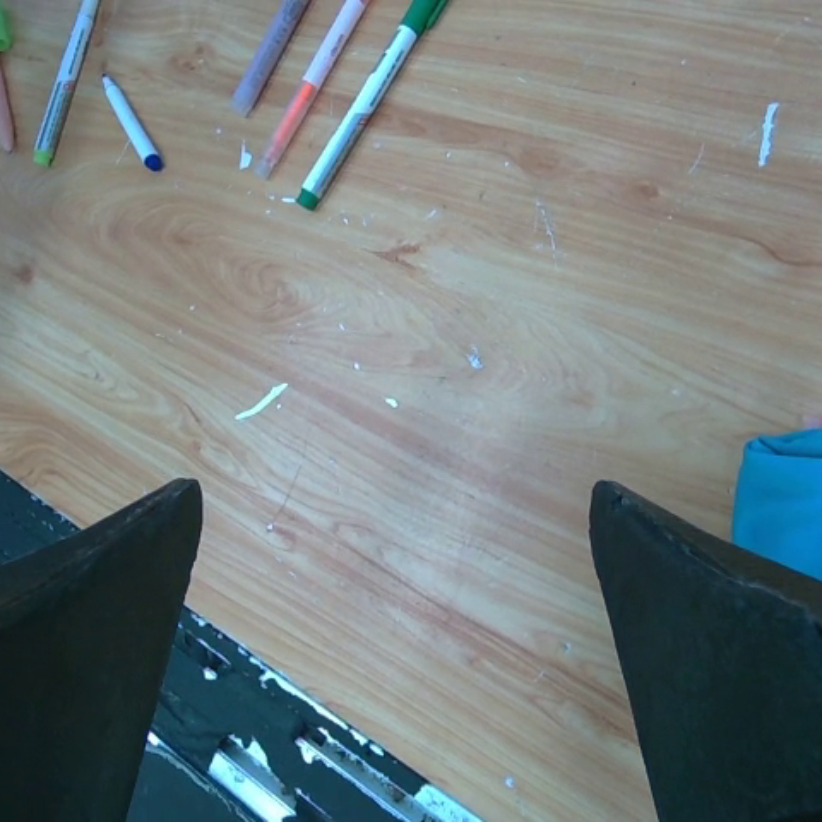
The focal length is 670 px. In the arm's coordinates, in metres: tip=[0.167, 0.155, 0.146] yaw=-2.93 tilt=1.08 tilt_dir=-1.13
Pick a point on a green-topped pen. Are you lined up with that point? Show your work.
Green-topped pen: pixel (406, 38)
Where the gripper would land if lowered vertically: (514, 505)
Gap right in the image ≈ -0.045 m
Gap up in the image ≈ 0.224 m
Image right, in the arm's axes = (cos(yaw), sin(yaw)) = (cos(-2.93), sin(-2.93)) = (-0.978, -0.210)
Image up, in the arm's axes = (-sin(yaw), cos(yaw)) = (0.210, -0.978)
Move = gap right × image right + gap up × image up = -0.045 × (-0.978, -0.210) + 0.224 × (0.210, -0.978) = (0.091, -0.210) m
Goal = tip + move = (0.167, 0.155) + (0.091, -0.210) = (0.258, -0.055) m
Length of the move = √(0.091² + (-0.210)²) = 0.229 m
Lined up (within 0.02 m)? 0.229 ≥ 0.02, so no
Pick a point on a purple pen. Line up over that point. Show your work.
Purple pen: pixel (269, 50)
Where the gripper would land if lowered vertically: (514, 505)
Gap right in the image ≈ -0.124 m
Gap up in the image ≈ 0.241 m
Image right, in the arm's axes = (cos(yaw), sin(yaw)) = (cos(-2.93), sin(-2.93)) = (-0.978, -0.210)
Image up, in the arm's axes = (-sin(yaw), cos(yaw)) = (0.210, -0.978)
Move = gap right × image right + gap up × image up = -0.124 × (-0.978, -0.210) + 0.241 × (0.210, -0.978) = (0.172, -0.210) m
Goal = tip + move = (0.167, 0.155) + (0.172, -0.210) = (0.339, -0.055) m
Length of the move = √(0.172² + (-0.210)²) = 0.271 m
Lined up before the move (within 0.02 m)? 0.271 ≥ 0.02, so no
